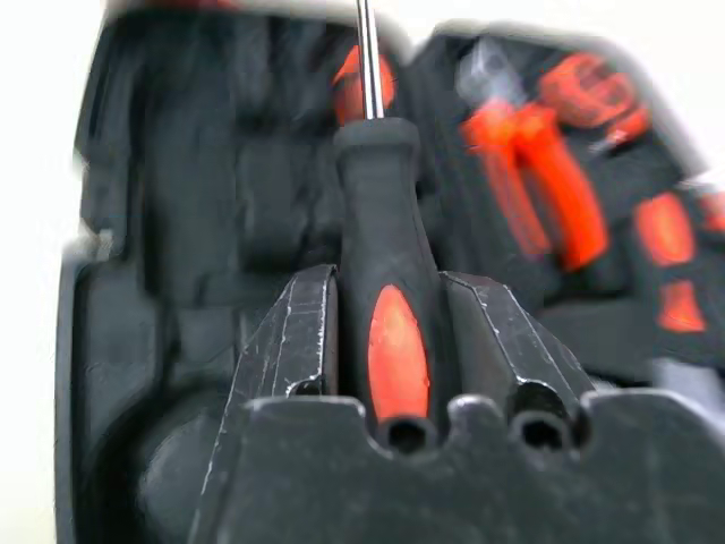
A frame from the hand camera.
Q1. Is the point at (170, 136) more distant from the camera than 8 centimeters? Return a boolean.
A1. true

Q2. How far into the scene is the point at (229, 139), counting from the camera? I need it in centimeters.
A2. 18.8 centimeters or so.

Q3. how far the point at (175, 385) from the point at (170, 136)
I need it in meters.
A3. Estimated: 0.104 meters.

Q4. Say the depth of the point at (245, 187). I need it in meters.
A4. Estimated at 0.168 meters.

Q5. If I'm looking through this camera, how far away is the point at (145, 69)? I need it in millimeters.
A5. Roughly 186 millimeters from the viewpoint.

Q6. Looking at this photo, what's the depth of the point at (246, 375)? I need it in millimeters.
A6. I'd say 61 millimeters.

